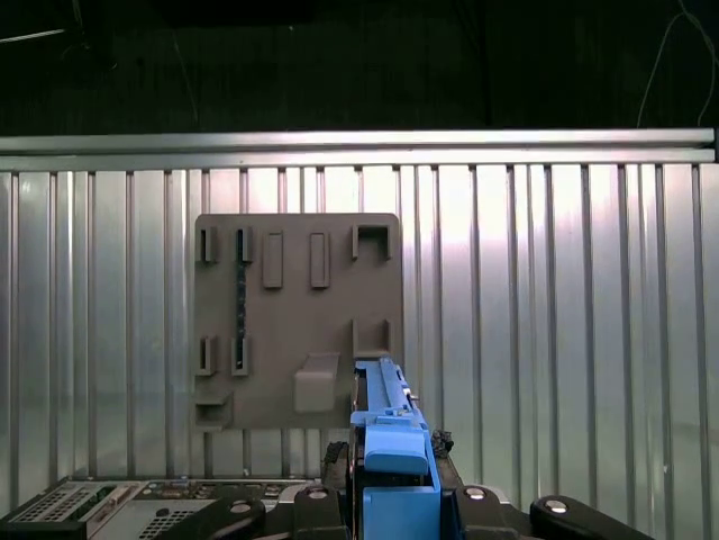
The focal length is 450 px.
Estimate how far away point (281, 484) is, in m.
0.433
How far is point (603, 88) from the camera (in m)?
1.283
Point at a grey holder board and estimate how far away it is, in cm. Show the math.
Location: (298, 291)
Endpoints: (295, 215), (298, 426)
Size in pixels = √((298 - 295)² + (426 - 215)²) = 211 px
Actual size ≈ 21.3 cm
Depth = focal length × actual size / size in pixels = 450 × 21.3 / 211 = 45.4 cm
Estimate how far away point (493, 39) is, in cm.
128.1
